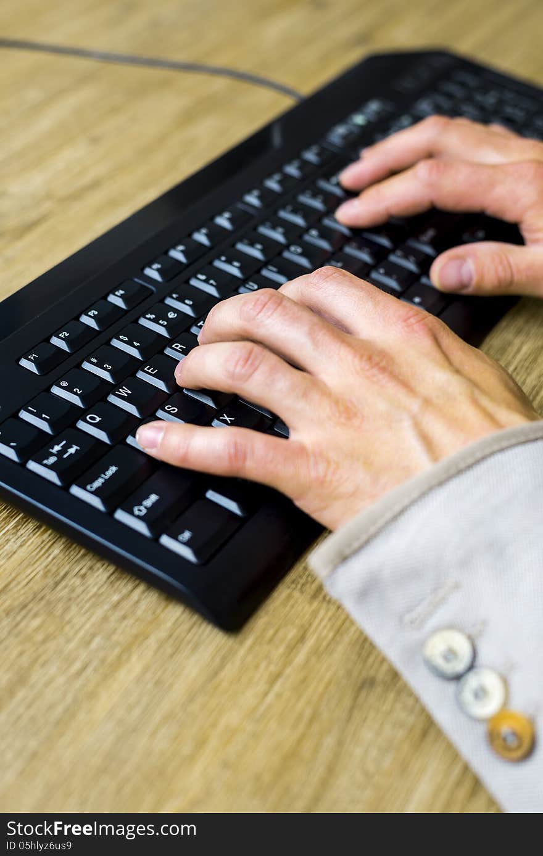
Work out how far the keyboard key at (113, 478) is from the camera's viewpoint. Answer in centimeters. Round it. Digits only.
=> 40
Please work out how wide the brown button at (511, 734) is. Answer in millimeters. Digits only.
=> 15
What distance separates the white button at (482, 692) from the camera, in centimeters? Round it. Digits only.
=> 37
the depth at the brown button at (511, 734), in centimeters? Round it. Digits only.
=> 36
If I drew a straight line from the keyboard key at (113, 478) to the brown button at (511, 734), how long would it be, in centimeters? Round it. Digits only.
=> 15
